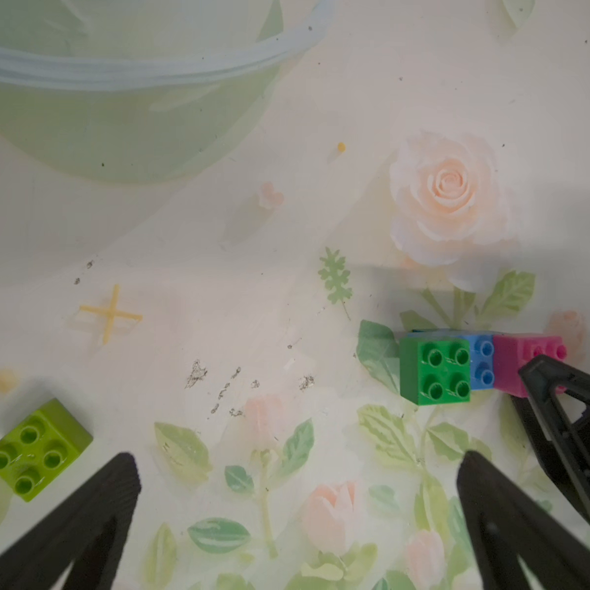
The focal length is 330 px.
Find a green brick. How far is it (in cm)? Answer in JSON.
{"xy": [41, 447], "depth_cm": 17.0}
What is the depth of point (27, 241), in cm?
19.0
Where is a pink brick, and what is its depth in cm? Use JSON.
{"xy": [516, 347], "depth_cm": 19.5}
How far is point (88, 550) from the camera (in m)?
0.07
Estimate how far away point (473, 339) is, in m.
0.20
